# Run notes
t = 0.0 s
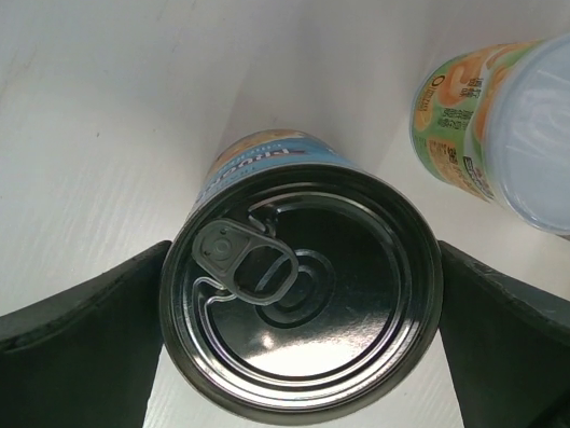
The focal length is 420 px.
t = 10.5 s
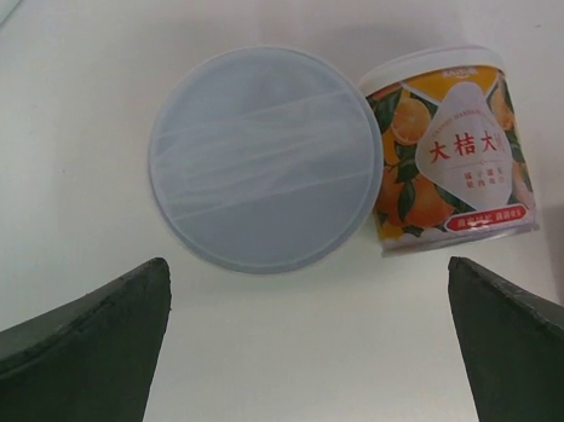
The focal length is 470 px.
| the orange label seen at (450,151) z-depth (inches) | 7 |
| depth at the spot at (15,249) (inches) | 9 |
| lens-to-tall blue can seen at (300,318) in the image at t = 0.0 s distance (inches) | 5 |
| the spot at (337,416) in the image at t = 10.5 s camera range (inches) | 9 |
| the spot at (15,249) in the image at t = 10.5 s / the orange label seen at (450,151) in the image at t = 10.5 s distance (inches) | 8 |
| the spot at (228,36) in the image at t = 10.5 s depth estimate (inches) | 10 |
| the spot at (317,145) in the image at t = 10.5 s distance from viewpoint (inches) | 6 |
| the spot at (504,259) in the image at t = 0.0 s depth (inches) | 10 |
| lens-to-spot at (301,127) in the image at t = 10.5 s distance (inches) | 6 |
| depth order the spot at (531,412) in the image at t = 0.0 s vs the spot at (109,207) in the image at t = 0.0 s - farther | spot at (109,207) in the image at t = 0.0 s |
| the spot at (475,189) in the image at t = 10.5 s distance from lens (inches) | 6 |
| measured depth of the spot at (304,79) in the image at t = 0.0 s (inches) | 8 |
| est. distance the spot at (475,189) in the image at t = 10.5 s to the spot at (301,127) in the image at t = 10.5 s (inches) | 3 |
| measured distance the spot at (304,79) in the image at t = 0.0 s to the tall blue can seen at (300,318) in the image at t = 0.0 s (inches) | 5 |
